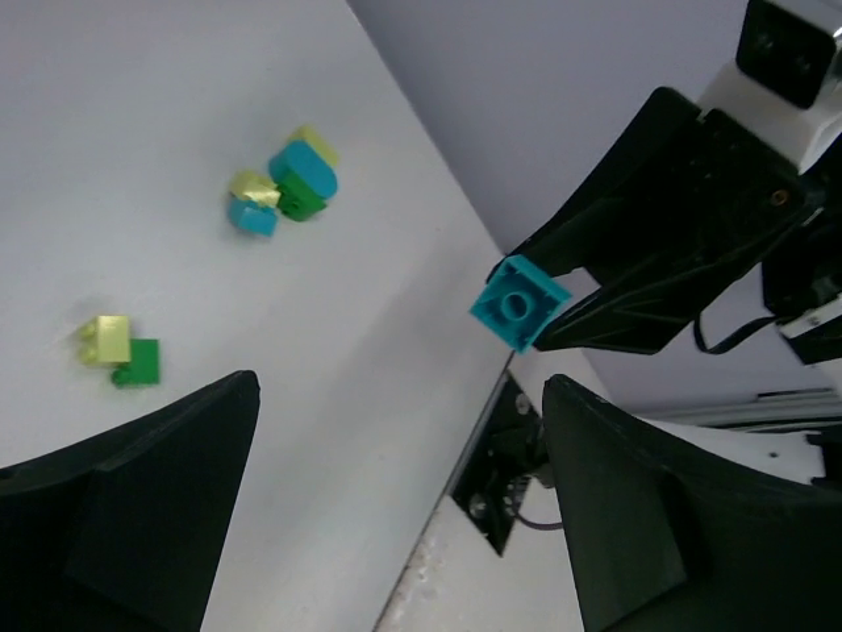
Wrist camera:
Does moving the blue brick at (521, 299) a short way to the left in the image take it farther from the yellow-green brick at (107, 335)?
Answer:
no
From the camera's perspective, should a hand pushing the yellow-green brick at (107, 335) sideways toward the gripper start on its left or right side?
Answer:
left
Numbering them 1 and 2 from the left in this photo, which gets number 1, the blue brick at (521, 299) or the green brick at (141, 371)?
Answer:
the green brick
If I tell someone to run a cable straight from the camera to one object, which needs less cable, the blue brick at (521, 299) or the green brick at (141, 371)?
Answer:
the blue brick
